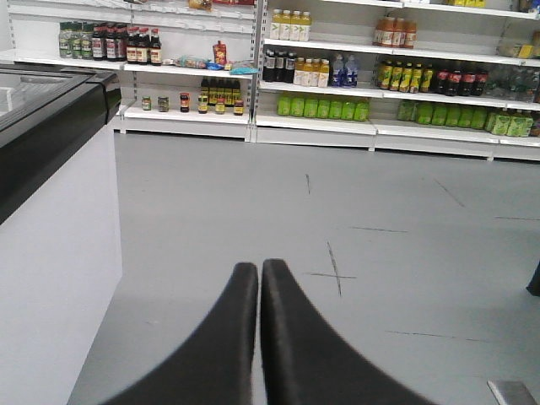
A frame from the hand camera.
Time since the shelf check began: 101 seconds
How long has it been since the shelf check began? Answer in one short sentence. It has been 101 seconds since the shelf check began.
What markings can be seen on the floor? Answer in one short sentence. The floor has a few thin, dark straight lines on it.
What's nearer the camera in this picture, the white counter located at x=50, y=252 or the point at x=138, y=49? the white counter located at x=50, y=252
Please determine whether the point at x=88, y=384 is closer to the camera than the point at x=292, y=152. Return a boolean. true
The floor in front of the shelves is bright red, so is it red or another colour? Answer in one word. Grey
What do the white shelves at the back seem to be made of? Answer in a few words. Probably painted metal
